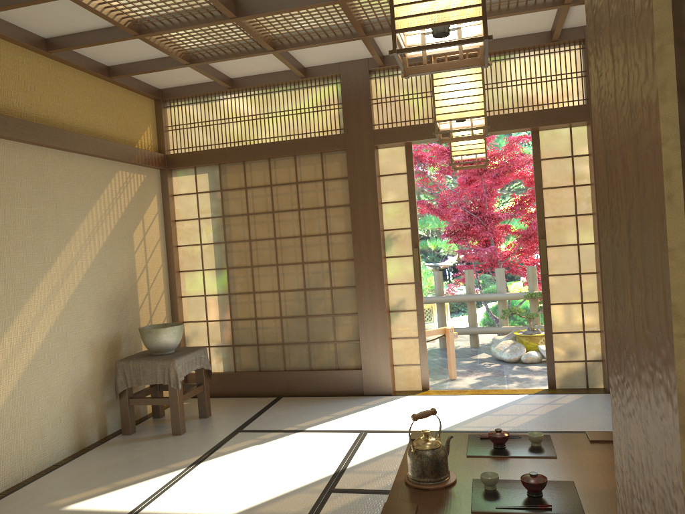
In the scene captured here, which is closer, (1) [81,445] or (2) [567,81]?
(1) [81,445]

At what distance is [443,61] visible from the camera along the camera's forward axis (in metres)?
5.15

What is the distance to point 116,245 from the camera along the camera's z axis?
197 inches

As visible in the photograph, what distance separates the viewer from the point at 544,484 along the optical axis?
2.26 metres

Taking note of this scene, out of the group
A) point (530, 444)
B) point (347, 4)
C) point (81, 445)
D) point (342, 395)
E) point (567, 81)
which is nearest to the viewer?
point (530, 444)

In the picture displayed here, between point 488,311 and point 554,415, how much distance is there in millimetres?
4350

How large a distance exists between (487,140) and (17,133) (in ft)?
16.9

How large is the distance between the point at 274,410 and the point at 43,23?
11.1 ft

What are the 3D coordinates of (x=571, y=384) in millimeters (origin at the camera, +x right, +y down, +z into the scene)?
(1976, 1099, 5117)

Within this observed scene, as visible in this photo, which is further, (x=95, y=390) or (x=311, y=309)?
(x=311, y=309)

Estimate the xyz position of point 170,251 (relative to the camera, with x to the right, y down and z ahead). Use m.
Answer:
(-1.66, -0.05, 5.75)

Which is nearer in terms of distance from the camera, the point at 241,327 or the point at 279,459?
the point at 279,459

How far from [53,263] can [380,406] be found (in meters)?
2.76

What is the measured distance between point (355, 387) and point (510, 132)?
2.63 m

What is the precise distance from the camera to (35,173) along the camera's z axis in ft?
13.6

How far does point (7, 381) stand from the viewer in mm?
3788

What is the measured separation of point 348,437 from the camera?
421 centimetres

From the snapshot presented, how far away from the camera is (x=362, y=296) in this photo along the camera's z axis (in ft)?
17.4

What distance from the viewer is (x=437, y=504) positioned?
2.29 m

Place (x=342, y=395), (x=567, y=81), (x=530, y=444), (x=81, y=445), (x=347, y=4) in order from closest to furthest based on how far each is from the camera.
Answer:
1. (x=530, y=444)
2. (x=347, y=4)
3. (x=81, y=445)
4. (x=567, y=81)
5. (x=342, y=395)

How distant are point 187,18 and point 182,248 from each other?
2455mm

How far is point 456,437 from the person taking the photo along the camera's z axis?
3.04 metres

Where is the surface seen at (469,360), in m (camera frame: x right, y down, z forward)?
(1.50, 1.22, 7.03)
